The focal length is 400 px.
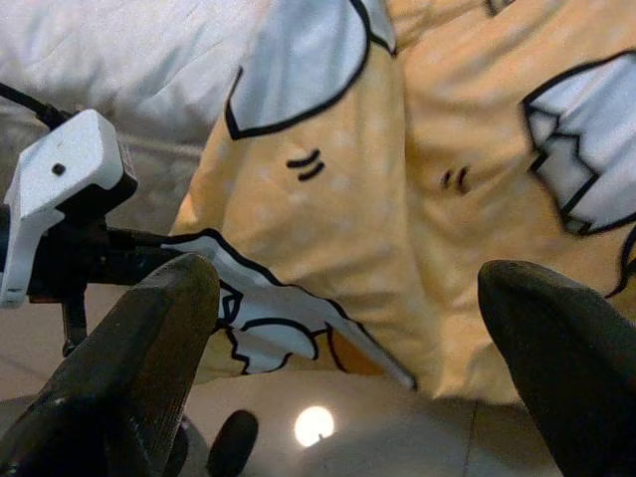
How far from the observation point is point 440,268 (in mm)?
322

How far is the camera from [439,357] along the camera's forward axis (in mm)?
342

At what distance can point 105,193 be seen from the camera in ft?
0.609

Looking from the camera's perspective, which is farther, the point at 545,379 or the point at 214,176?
the point at 214,176

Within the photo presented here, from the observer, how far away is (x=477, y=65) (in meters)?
0.254

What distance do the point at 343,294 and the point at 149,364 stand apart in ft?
0.807

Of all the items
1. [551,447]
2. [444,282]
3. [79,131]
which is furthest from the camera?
[444,282]

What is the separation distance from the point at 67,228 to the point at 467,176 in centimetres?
23.9

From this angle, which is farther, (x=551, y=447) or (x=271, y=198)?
(x=271, y=198)

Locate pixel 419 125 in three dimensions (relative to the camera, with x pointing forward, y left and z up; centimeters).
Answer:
(27.7, -7.0, 7.8)

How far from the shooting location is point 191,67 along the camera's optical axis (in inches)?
15.61

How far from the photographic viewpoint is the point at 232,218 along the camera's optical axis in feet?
0.919

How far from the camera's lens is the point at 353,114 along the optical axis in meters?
0.266

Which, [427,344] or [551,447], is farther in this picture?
[427,344]

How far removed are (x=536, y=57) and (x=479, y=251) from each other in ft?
0.450

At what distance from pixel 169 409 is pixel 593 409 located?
0.071 metres

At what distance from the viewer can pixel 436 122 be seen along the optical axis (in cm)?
26.9

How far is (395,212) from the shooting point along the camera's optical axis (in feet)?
0.940

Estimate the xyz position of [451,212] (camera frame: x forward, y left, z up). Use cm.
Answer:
(29.5, -9.8, 1.9)

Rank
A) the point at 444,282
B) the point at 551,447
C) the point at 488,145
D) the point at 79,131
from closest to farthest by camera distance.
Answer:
the point at 551,447
the point at 79,131
the point at 488,145
the point at 444,282

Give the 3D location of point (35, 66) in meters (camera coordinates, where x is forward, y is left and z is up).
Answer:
(0.440, 0.310, 0.189)

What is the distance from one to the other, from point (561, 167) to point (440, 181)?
0.257 ft

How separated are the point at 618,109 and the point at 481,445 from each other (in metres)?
0.579
